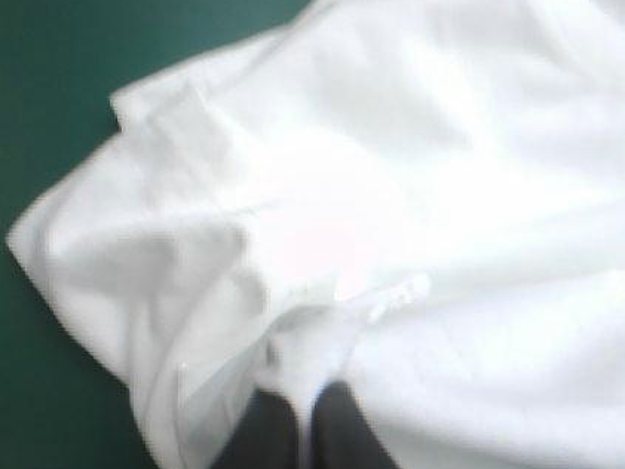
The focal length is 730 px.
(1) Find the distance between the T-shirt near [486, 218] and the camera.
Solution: 25.6 cm
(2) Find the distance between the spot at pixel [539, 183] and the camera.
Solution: 26.2 cm
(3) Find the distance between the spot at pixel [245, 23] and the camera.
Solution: 30.3 cm
